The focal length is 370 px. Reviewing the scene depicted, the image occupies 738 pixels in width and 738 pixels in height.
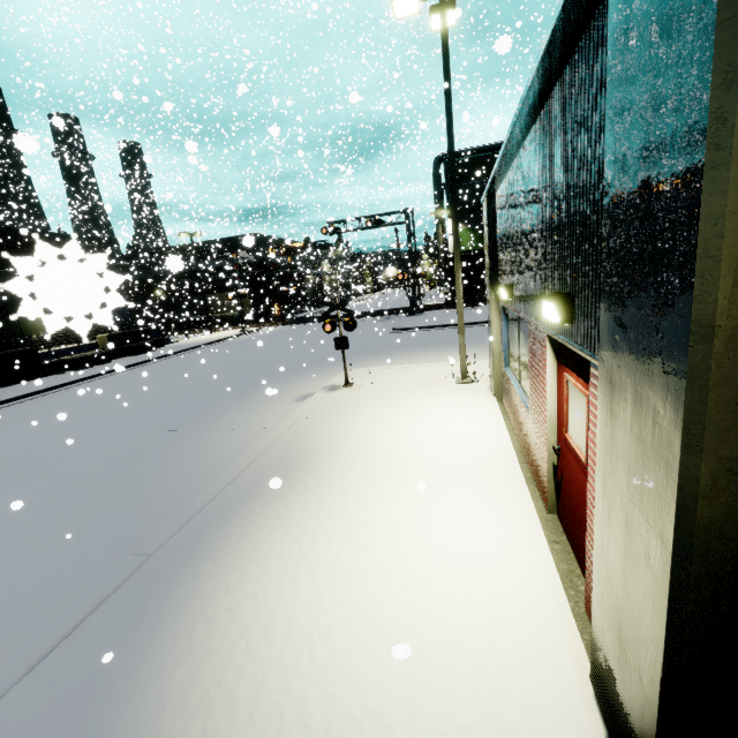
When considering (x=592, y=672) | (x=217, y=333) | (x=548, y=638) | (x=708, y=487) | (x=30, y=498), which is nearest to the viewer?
(x=708, y=487)

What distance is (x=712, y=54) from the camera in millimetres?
1198

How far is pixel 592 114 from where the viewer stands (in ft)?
8.95

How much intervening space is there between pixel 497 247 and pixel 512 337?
226 cm

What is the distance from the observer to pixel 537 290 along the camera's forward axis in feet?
15.8

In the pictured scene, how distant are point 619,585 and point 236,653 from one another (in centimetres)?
329

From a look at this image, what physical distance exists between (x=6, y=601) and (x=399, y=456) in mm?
5855

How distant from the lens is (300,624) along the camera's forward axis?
12.0 feet

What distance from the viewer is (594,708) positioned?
106 inches

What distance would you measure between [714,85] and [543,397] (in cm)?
404

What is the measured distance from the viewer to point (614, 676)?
2375 millimetres

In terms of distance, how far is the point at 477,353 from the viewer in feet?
52.6

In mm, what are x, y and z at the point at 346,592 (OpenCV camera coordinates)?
(-242, 2397, 3965)

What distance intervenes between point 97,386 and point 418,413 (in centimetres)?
1753

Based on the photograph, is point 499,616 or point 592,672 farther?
point 499,616

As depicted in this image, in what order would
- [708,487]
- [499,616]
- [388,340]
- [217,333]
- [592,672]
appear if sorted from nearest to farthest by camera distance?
[708,487] → [592,672] → [499,616] → [388,340] → [217,333]

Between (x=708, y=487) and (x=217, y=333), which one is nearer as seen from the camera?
(x=708, y=487)

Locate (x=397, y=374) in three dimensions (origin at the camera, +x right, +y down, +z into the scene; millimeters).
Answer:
(997, 183, 13016)

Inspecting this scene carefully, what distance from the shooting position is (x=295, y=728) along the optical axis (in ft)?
9.14

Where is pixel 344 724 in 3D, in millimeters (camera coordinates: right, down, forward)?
(-186, 2674, 2773)

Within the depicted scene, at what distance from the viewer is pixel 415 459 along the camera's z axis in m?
6.73

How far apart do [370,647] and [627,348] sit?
3.27m
